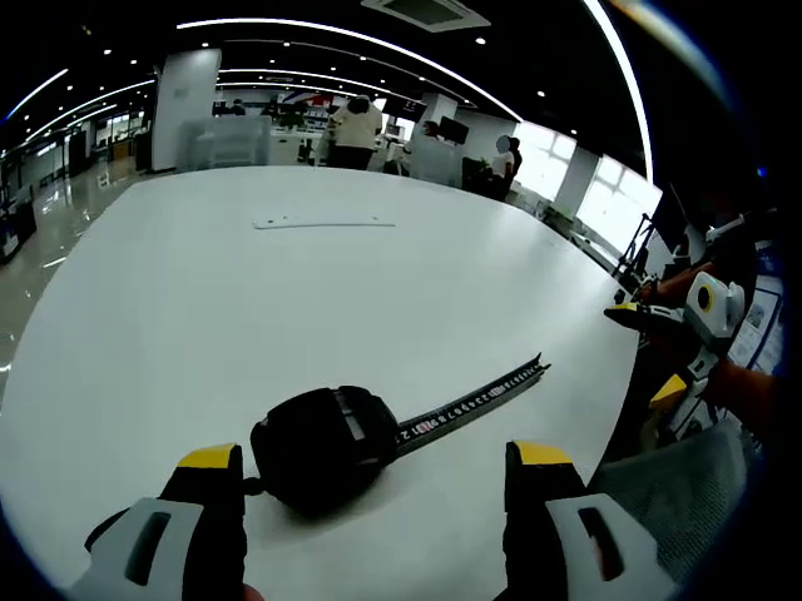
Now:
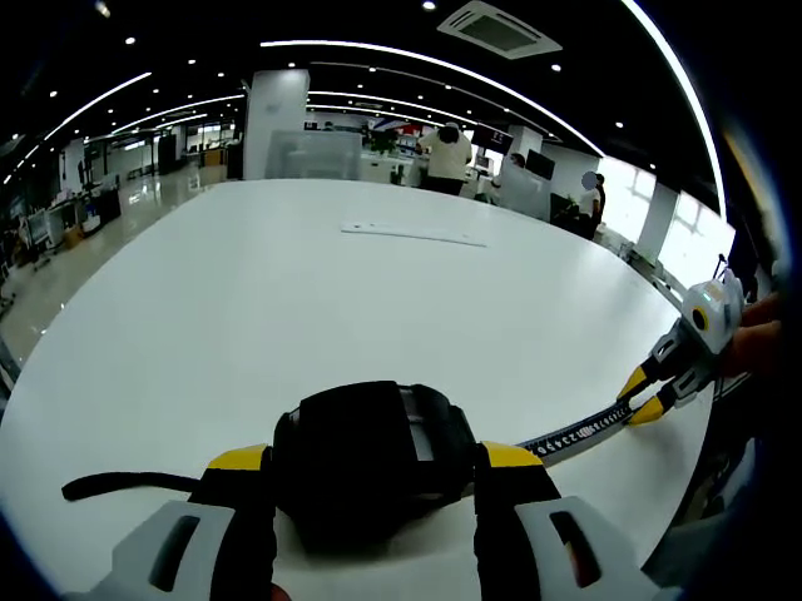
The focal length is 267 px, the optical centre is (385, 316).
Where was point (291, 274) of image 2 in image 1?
[218, 284]
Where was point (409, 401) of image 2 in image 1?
[340, 399]
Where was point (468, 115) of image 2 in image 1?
[381, 84]
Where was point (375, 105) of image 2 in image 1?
[286, 79]
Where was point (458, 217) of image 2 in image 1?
[368, 196]
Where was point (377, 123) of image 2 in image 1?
[287, 96]
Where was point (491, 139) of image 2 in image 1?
[403, 108]
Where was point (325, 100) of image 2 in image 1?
[235, 78]
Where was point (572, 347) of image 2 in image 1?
[480, 316]
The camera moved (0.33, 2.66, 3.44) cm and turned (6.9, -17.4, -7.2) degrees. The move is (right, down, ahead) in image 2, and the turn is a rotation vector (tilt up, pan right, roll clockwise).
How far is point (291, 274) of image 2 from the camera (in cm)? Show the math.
Match in image 1: (218, 284)
Lens distortion: too large to triangulate
Depth by eye: about 29.5 cm
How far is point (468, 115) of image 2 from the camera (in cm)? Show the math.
Match in image 1: (381, 84)
Lens distortion: too large to triangulate
Depth by eye: about 512.8 cm
